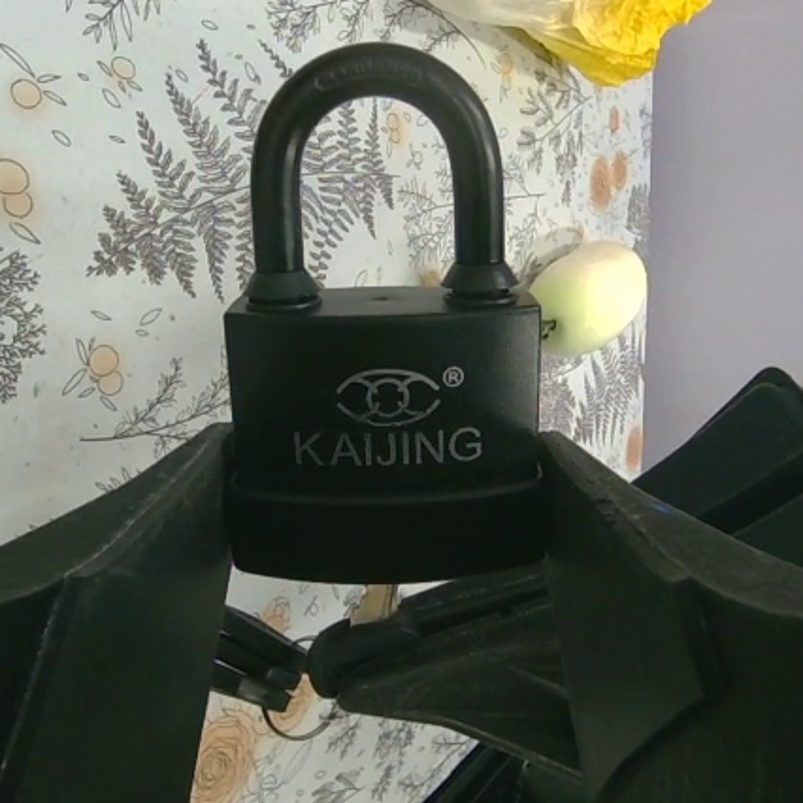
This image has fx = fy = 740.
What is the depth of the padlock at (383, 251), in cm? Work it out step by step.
Real span ≈ 8.7 cm
Endpoints: (381, 44), (387, 581)
Span in the image = √((387 − 381)² + (581 − 44)²) = 537 px
Distance from the camera = focal length × real span ÷ span in the image = 740 × 8.7 ÷ 537 = 12.0 cm
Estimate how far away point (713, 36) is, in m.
0.618
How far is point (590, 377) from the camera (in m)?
0.553
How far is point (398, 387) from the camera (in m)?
0.117
